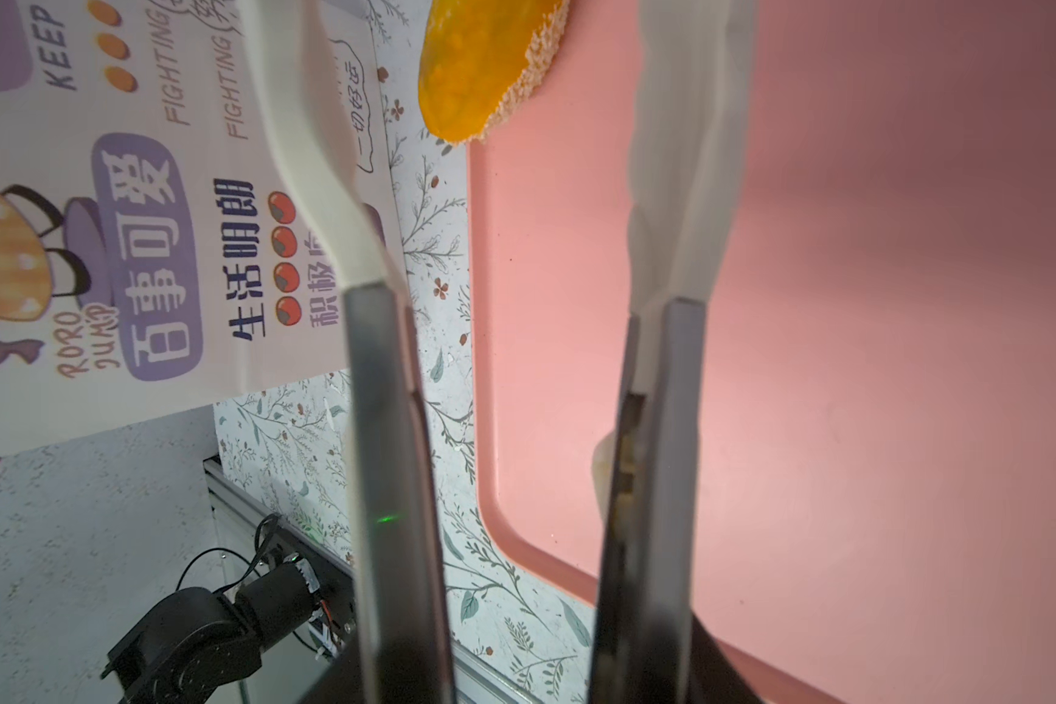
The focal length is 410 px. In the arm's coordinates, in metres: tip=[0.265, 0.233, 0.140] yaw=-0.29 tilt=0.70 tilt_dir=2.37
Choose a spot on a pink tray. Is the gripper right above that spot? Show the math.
Pink tray: pixel (906, 568)
Spot straight below the gripper: (683, 406)
Offset right in the image: about 0.084 m
Offset up in the image: about -0.043 m
Image right, in the arm's axes = (cos(yaw), sin(yaw)) = (cos(-0.29), sin(-0.29)) = (0.958, -0.286)
Image up, in the arm's axes = (-sin(yaw), cos(yaw)) = (0.286, 0.958)
Move = offset right * image right + offset up * image up = 0.084 * (0.958, -0.286) + (-0.043) * (0.286, 0.958) = (0.068, -0.065) m
New position = tip + move = (0.265, 0.233) + (0.068, -0.065) = (0.333, 0.168) m
Distance to move = sqrt(0.068^2 + (-0.065)^2) = 0.094 m
Lined up (within 0.02 m)? 0.094 >= 0.02, so no
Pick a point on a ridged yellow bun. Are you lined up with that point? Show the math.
Ridged yellow bun: pixel (496, 15)
Spot straight below the gripper: (683, 406)
Offset right in the image: about -0.066 m
Offset up in the image: about 0.154 m
Image right, in the arm's axes = (cos(yaw), sin(yaw)) = (cos(-0.29), sin(-0.29)) = (0.958, -0.286)
Image up, in the arm's axes = (-sin(yaw), cos(yaw)) = (0.286, 0.958)
Move = offset right * image right + offset up * image up = -0.066 * (0.958, -0.286) + 0.154 * (0.286, 0.958) = (-0.019, 0.166) m
New position = tip + move = (0.265, 0.233) + (-0.019, 0.166) = (0.246, 0.399) m
Distance to move = sqrt((-0.019)^2 + 0.166^2) = 0.167 m
Lined up (within 0.02 m)? 0.167 >= 0.02, so no
